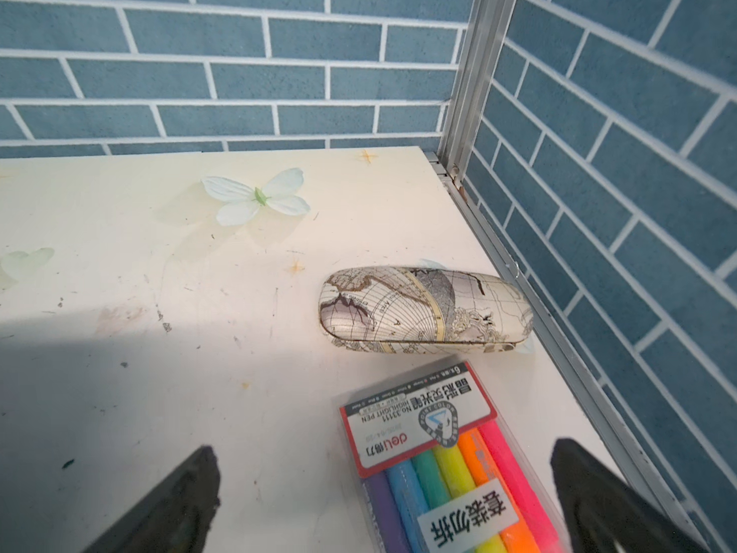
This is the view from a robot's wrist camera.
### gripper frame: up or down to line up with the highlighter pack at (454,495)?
Down

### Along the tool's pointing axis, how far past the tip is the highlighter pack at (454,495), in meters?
0.049 meters

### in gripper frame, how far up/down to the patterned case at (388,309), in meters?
Down: 0.040 meters

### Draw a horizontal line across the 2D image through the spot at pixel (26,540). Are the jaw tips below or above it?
Above

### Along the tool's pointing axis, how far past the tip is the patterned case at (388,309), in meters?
0.128 meters

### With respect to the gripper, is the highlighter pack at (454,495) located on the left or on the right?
Right

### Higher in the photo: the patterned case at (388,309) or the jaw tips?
The patterned case at (388,309)

